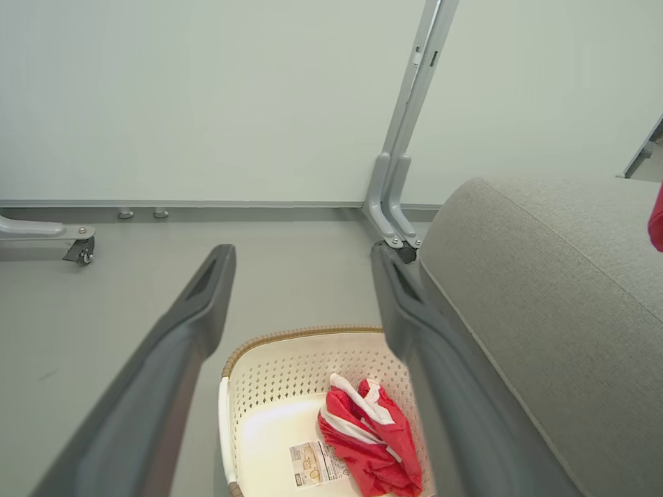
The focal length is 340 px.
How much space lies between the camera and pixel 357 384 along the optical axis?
593mm

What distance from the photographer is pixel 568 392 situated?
46.6 cm

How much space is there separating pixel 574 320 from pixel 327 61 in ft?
2.183

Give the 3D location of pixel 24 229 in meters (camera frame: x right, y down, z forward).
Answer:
(-0.617, -0.037, 0.610)

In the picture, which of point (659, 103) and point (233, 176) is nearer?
point (233, 176)

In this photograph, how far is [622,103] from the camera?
1.117 m

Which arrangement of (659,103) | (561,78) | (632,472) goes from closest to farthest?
1. (632,472)
2. (561,78)
3. (659,103)

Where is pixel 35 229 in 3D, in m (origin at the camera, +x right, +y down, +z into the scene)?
(-0.600, -0.038, 0.620)

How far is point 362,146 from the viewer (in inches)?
35.87

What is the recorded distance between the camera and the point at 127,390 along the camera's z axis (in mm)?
60

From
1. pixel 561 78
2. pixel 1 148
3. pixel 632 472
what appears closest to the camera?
pixel 632 472

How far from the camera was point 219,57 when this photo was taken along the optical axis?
66.7 centimetres

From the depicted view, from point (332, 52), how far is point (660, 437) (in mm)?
809

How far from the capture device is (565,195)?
0.594 m

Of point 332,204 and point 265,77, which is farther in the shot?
point 332,204

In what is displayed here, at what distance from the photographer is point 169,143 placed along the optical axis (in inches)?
28.88

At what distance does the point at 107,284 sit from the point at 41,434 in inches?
12.01

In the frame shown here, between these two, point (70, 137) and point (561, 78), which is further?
point (561, 78)

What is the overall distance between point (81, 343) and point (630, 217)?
3.016 ft

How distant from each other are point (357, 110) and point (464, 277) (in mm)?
474

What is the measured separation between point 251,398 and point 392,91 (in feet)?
2.466

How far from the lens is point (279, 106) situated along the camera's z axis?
0.773m

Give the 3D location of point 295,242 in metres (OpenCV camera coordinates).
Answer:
(-0.099, -0.018, 0.927)
